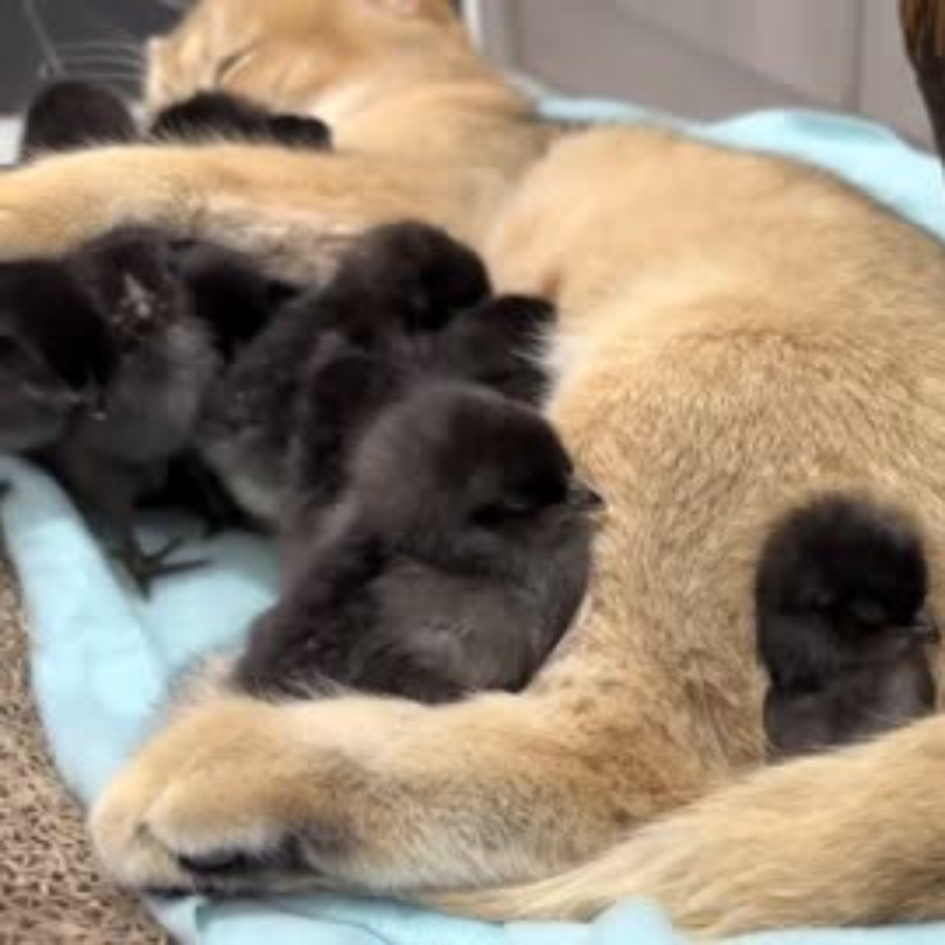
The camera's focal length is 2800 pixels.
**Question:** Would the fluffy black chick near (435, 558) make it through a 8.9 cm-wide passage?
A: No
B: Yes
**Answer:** B

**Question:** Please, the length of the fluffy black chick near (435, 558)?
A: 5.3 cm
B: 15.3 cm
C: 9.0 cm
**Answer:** C

